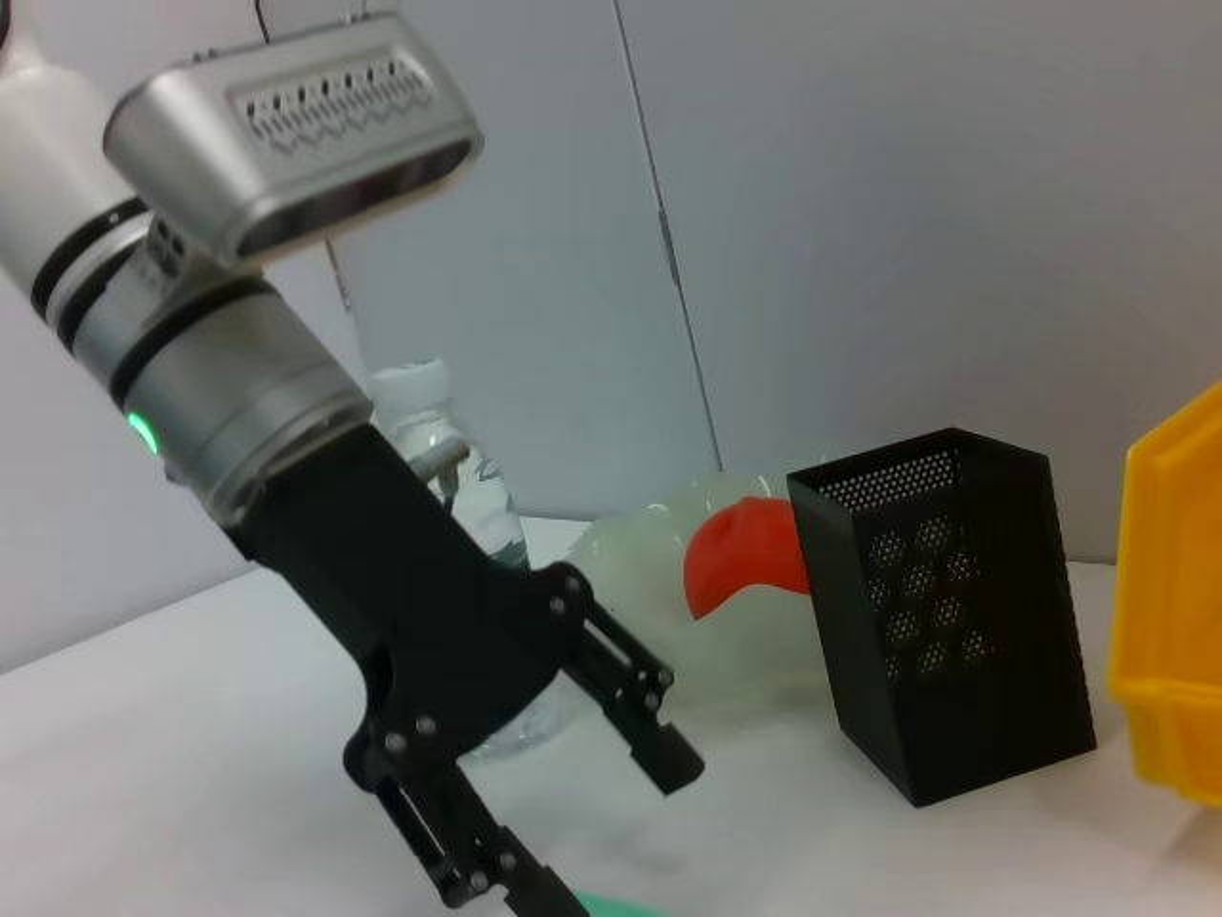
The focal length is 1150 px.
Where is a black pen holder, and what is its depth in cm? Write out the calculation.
Location: (946, 612)
Endpoints: (910, 441), (985, 786)
Apparent span = sqrt((985 - 910)^2 + (786 - 441)^2) = 353 px
Real span ≈ 13.0 cm
Depth = focal length * real span / apparent span = 1150 * 13.0 / 353 = 42.4 cm
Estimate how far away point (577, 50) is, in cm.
72.7
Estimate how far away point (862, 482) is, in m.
0.450
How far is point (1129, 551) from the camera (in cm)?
33.6
